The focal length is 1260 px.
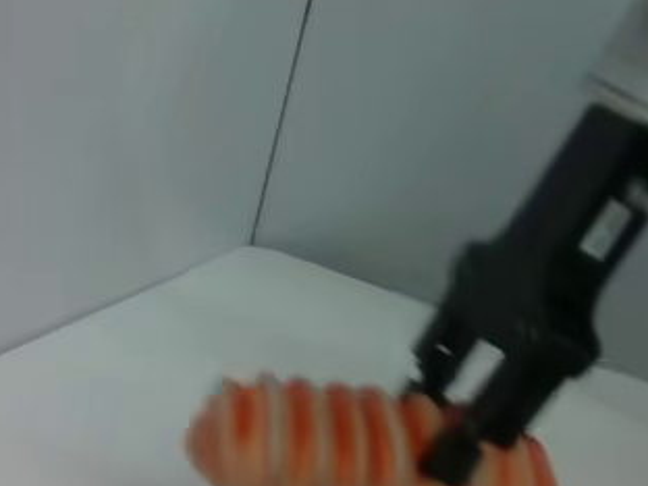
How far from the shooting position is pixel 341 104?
36.15 inches

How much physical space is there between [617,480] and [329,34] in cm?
38.1

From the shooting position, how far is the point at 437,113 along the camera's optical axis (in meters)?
0.905

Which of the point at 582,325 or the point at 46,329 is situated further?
the point at 46,329

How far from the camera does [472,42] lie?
88.9cm

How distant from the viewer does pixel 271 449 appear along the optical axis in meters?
0.457

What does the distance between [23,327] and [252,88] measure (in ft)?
0.839

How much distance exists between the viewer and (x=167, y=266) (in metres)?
0.812

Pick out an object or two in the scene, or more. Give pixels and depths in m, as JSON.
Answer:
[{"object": "bread", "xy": [308, 445], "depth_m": 0.460}]

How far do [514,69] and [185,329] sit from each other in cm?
30.3

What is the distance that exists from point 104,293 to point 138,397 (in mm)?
108

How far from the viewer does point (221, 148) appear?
83.3cm

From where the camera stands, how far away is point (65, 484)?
56.5 centimetres

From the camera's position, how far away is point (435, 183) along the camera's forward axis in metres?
0.916

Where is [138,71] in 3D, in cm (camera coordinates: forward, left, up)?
(69.7, 10.3, 9.5)

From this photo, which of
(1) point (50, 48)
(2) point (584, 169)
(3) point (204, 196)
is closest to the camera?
(2) point (584, 169)

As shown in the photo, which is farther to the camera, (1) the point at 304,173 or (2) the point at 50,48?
(1) the point at 304,173

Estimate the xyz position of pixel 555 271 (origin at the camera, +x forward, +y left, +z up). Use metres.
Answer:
(0.440, -0.079, -0.010)
